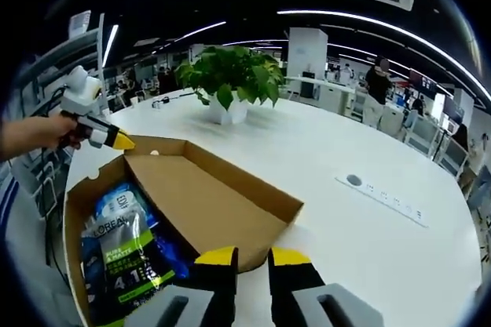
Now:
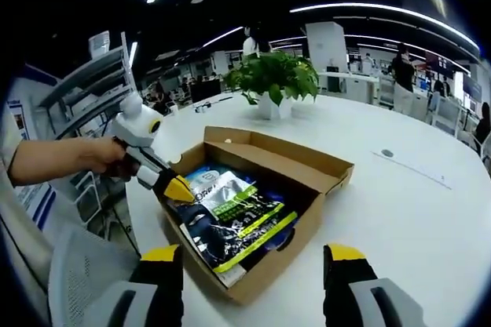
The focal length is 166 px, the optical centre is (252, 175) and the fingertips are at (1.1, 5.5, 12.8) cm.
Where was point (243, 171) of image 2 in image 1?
[153, 203]
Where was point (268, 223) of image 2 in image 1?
[148, 296]
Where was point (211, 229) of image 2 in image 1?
[99, 280]
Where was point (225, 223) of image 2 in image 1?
[110, 277]
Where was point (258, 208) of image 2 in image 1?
[144, 270]
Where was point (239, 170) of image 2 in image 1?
[148, 200]
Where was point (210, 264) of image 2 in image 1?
[94, 321]
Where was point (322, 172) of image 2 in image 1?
[263, 208]
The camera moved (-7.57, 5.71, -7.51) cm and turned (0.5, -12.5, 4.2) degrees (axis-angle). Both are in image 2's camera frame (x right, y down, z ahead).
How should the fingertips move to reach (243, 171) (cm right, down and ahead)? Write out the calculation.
Same point in image 1: (153, 203)
Lens distortion: too large to triangulate
Estimated depth ≈ 29.4 cm
Right of the camera = (x - centre x) × depth / focal length = (243 - 252) × 29.4 / 166 = -1.6 cm
Down from the camera = (y - centre y) × depth / focal length = (171 - 175) × 29.4 / 166 = -0.7 cm
From the fingertips = (right, down, depth) - fingertips = (-1.6, -0.7, 29.4) - (1.1, 5.5, 12.8) = (-2.7, -6.2, 16.6) cm
If I closed now, would that point be between the fingertips? no
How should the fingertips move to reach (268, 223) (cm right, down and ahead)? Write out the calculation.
Same point in image 1: (148, 296)
Lens distortion: too large to triangulate
Estimated depth ≈ 19.1 cm
Right of the camera ≈ 1.9 cm
Down from the camera ≈ 5.8 cm
From the fingertips = (right, down, depth) - fingertips = (1.9, 5.8, 19.1) - (1.1, 5.5, 12.8) = (0.8, 0.3, 6.3) cm
If I closed now, would that point be between the fingertips? no
